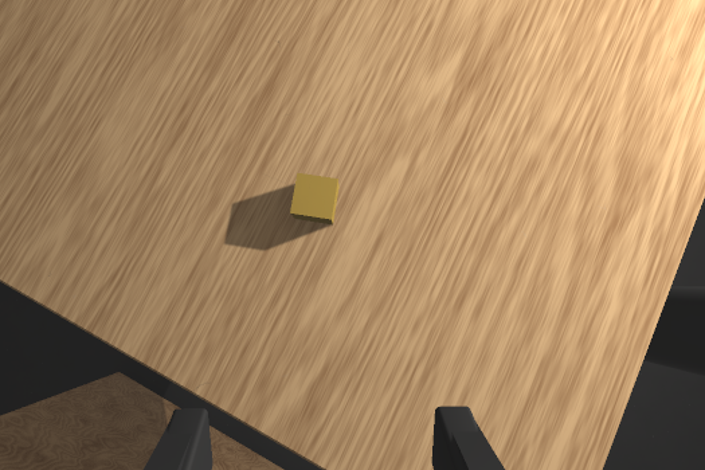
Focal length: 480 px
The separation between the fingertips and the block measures 9.3 inches.
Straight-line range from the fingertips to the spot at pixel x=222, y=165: 11.4 inches.
